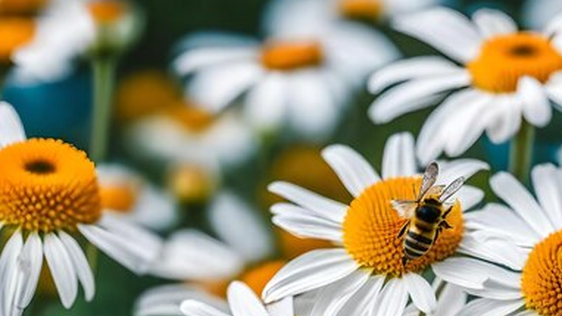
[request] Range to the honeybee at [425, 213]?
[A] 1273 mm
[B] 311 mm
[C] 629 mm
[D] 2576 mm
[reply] [B]
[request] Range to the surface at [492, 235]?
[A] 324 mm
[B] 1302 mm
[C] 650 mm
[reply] [A]
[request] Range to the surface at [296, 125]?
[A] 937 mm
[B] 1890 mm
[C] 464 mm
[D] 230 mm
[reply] [C]
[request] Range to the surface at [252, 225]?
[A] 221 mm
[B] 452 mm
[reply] [B]
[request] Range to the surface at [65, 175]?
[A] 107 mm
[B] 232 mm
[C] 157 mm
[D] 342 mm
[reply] [D]
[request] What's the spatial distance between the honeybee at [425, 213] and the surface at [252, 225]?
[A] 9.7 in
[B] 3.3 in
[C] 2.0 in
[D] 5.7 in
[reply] [D]
